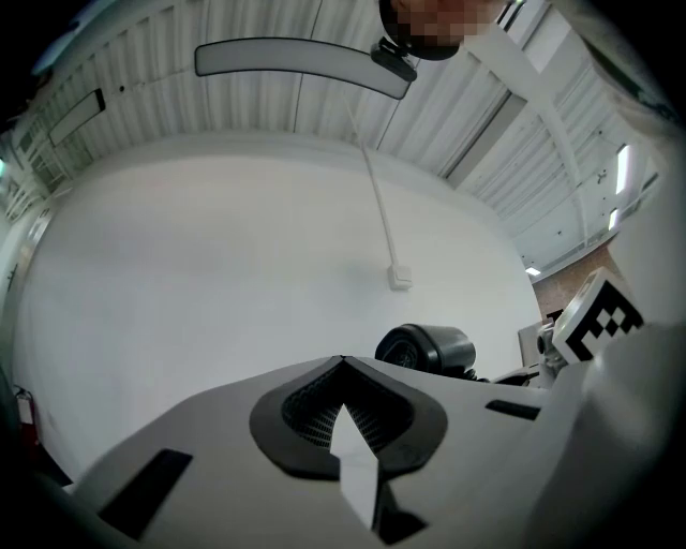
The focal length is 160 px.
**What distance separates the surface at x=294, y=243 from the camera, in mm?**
576 millimeters

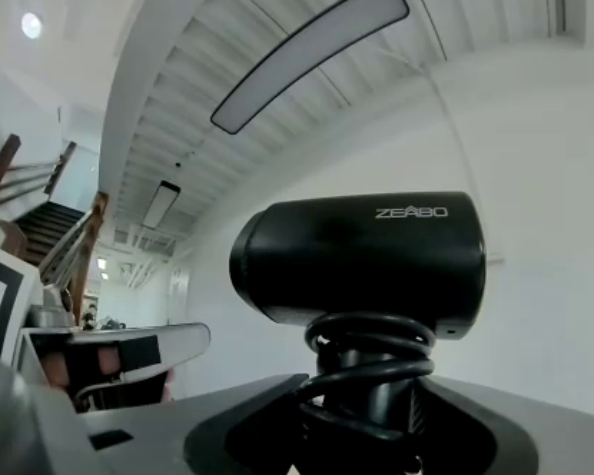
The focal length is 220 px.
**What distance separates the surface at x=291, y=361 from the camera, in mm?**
1086 millimeters

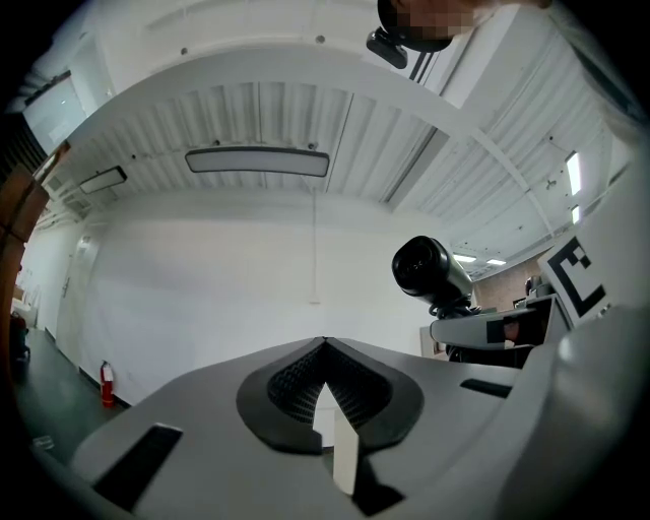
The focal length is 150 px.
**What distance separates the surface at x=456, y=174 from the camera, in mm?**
1372 millimeters

